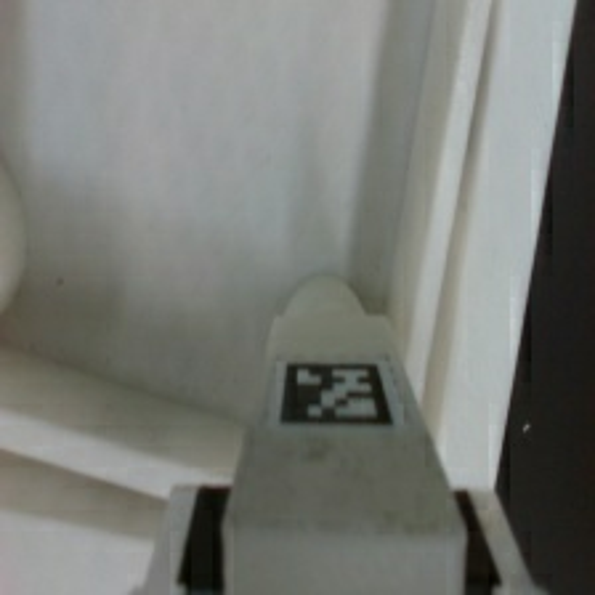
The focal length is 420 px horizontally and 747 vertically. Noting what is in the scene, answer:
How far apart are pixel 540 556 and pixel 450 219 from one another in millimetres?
101

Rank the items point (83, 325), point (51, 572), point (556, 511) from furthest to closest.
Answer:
point (556, 511) > point (83, 325) > point (51, 572)

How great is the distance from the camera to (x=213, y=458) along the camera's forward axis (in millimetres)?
125

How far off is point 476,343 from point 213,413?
86 millimetres

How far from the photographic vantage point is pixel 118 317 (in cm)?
13.9

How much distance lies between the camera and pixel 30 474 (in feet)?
0.384

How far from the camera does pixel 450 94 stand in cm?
11.3

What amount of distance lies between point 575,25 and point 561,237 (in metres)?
0.041

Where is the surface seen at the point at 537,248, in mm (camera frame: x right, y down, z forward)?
(84, -9, 150)

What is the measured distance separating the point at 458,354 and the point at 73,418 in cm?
11.3

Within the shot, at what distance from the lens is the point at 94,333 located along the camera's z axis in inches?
5.46

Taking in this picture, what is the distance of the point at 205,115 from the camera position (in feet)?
0.437

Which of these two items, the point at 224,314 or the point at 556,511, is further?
the point at 556,511

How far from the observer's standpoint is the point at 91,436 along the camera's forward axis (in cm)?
11.9

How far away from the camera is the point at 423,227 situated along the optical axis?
0.396ft

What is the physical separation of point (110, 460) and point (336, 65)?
9.5cm

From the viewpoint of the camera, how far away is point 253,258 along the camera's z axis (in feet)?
0.460

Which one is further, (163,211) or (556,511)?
(556,511)

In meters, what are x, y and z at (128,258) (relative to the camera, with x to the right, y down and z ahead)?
(-0.056, -0.006, 0.137)

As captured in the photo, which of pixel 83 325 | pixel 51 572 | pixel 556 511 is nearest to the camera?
pixel 51 572

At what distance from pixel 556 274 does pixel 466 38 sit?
0.072 meters

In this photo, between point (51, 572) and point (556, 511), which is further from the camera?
point (556, 511)

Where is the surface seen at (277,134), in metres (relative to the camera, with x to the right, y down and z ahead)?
(-0.008, -0.029, 0.136)
